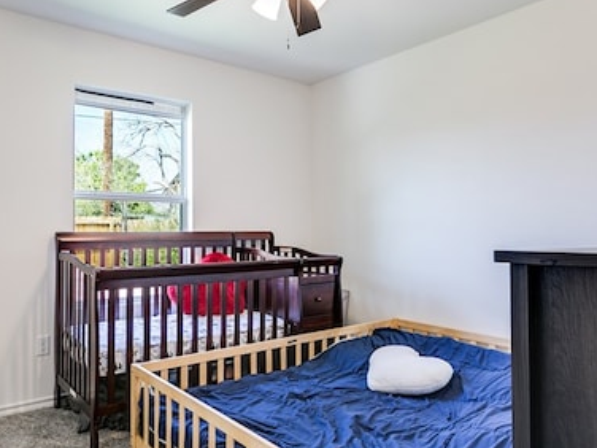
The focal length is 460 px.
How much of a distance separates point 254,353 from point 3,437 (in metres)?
1.35

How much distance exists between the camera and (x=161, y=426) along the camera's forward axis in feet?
6.42

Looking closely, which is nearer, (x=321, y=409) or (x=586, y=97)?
(x=321, y=409)

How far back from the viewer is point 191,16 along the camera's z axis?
2.71 meters

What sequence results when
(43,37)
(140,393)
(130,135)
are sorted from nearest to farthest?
(140,393) → (43,37) → (130,135)

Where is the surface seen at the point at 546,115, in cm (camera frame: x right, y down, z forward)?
(138, -62, 283)

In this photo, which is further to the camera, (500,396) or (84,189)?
(84,189)

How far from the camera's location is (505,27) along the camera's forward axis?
297 centimetres

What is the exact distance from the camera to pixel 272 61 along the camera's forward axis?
3535 millimetres

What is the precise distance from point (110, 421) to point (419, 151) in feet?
8.72

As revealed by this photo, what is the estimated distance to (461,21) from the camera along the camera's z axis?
3021 mm

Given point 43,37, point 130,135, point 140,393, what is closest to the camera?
point 140,393

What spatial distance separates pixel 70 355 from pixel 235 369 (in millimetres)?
920

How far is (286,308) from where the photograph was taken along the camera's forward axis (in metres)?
2.90

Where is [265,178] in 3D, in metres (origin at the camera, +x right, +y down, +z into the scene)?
(-0.29, -0.38, 3.85)

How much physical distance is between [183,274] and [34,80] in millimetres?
1537

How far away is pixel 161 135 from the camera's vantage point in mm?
3334

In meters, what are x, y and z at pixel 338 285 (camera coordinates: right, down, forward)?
(0.25, 0.41, 3.16)

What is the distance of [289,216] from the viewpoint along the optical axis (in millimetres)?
4017

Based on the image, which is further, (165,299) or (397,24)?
(397,24)

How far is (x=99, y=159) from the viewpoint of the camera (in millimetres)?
3010

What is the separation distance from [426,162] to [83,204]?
2386mm

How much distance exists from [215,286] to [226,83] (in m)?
1.70
